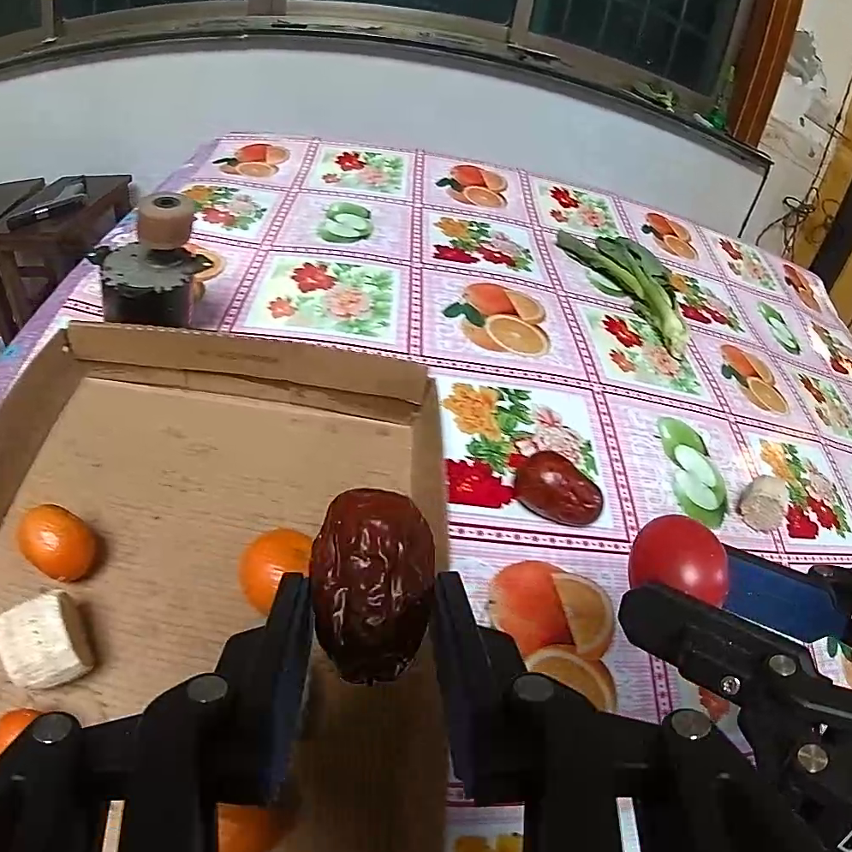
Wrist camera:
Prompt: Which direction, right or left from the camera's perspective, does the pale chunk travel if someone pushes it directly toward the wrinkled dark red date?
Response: left

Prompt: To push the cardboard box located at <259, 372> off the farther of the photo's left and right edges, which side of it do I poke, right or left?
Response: left

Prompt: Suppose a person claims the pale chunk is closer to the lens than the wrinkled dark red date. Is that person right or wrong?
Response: wrong

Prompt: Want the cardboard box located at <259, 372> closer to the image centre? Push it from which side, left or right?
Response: left

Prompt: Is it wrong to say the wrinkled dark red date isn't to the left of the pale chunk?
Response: yes

